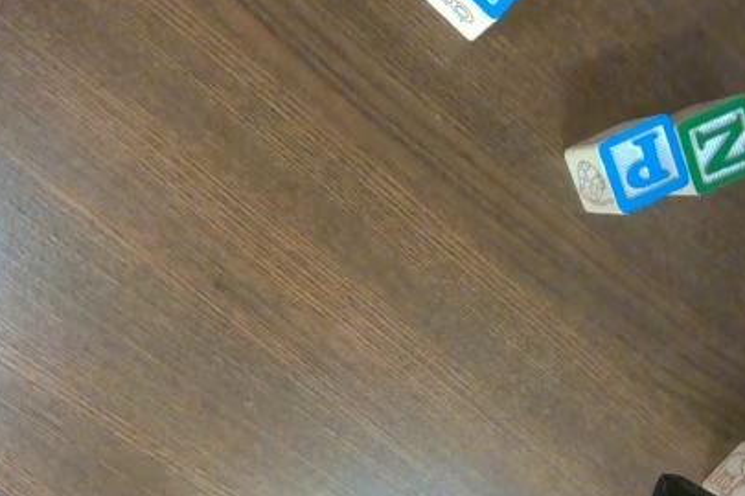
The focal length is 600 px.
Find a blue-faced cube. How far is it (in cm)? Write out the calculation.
Position in the image: (626, 164)
Endpoints: (614, 127), (641, 208)
Size in pixels = sqrt((641 - 614)**2 + (208 - 127)**2) = 85 px
Real size ~ 3.3 cm
Depth = focal length * real size / size in pixels = 600 * 3.3 / 85 = 23.3 cm
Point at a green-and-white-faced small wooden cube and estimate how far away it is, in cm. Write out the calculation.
Position in the image: (720, 135)
Endpoints: (703, 103), (723, 186)
Size in pixels = sqrt((723 - 703)**2 + (186 - 103)**2) = 85 px
Real size ~ 3.3 cm
Depth = focal length * real size / size in pixels = 600 * 3.3 / 85 = 23.3 cm
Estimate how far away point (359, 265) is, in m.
0.264
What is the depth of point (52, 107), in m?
0.249
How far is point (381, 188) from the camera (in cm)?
25.9
